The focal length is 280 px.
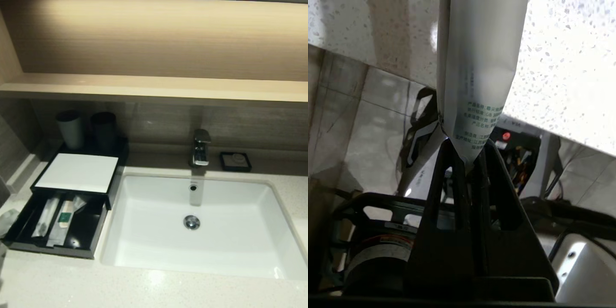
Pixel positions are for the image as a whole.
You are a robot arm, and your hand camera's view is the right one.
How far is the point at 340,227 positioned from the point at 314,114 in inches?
10.87

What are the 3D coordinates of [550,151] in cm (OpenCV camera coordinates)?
(32.3, -0.9, 104.3)

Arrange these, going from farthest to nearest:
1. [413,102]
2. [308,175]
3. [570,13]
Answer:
[413,102] → [308,175] → [570,13]

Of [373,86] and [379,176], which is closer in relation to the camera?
[373,86]

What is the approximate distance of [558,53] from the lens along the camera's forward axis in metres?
0.241

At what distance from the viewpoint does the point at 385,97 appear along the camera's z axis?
1115 millimetres

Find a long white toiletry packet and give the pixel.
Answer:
[477, 72]

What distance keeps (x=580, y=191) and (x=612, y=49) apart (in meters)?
1.318

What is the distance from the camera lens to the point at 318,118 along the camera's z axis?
55.1 cm

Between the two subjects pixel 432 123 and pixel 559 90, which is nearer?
pixel 559 90

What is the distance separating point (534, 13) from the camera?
224mm

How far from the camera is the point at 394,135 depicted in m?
1.198

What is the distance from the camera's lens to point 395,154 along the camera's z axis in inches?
48.90

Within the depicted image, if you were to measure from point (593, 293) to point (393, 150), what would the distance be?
1.010 metres

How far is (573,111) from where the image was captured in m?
0.270

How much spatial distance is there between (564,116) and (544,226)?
0.614 feet

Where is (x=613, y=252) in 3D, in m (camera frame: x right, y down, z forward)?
(0.203, 0.133, 0.383)

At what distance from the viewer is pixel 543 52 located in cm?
24.0
